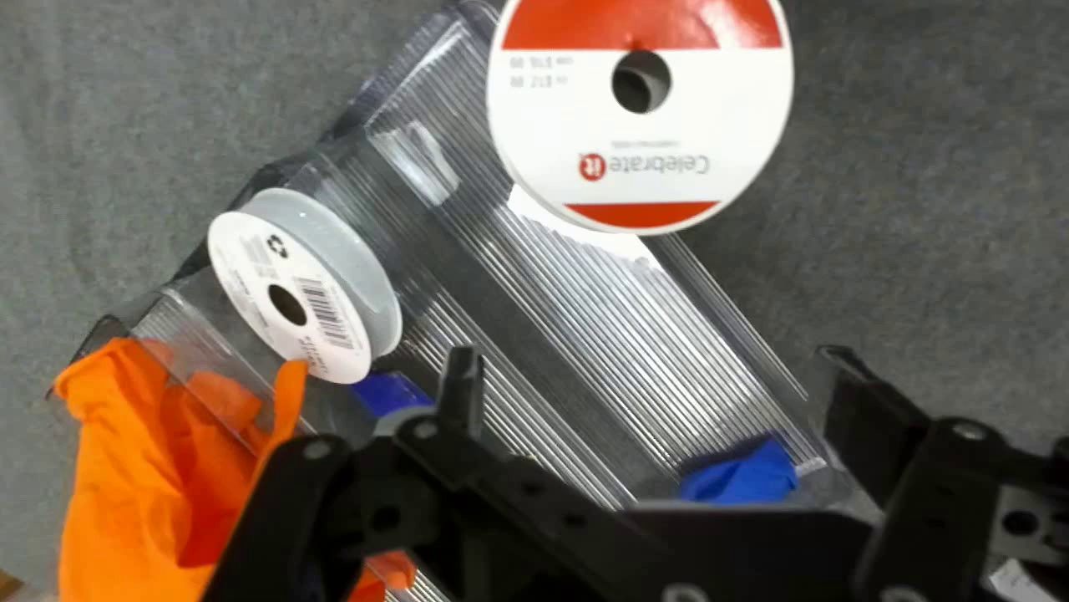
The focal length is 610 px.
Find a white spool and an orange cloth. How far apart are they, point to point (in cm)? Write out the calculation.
White spool: pixel (298, 270), depth ≈ 21.8 cm
Orange cloth: pixel (164, 473), depth ≈ 20.8 cm
Gap in the image plane ≈ 8.1 cm
Depth gap = 21.8 − 20.8 = 1.0 cm
Straight-line distance = √(gap in the image plane² + depth gap²) = √(8.1² + 1.0²) = 8.2 cm
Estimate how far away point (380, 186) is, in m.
0.276
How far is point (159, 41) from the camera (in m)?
0.293
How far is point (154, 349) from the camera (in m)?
0.234
